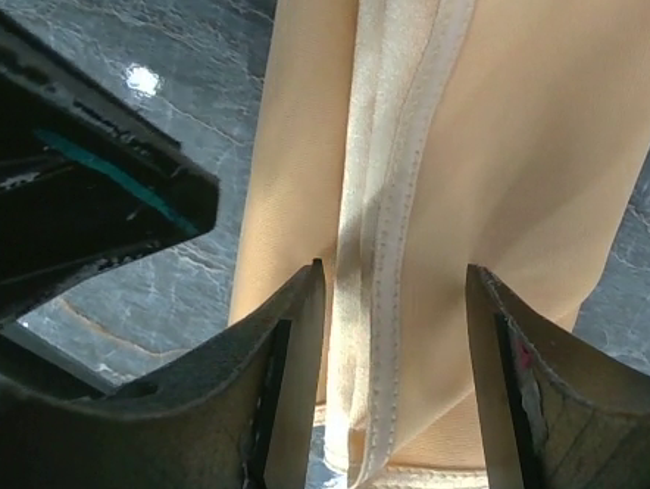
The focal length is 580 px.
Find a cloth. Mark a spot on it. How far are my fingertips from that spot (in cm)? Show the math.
Where the fingertips would meet: at (394, 279), depth ≈ 14.9 cm
Cloth: at (490, 5), depth ≈ 13.0 cm
Forward = object depth − fingertip depth = 13.0 − 14.9 = -1.9 cm
Right of the fingertips ≈ 2.2 cm
Down from the fingertips ≈ -6.4 cm
Straight-line distance = √(forward² + right² + down²) = √((-1.9)² + 2.2² + (-6.4)²) = 7.0 cm
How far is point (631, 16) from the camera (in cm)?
13.4
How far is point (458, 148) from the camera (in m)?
0.141
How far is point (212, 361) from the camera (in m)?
0.086
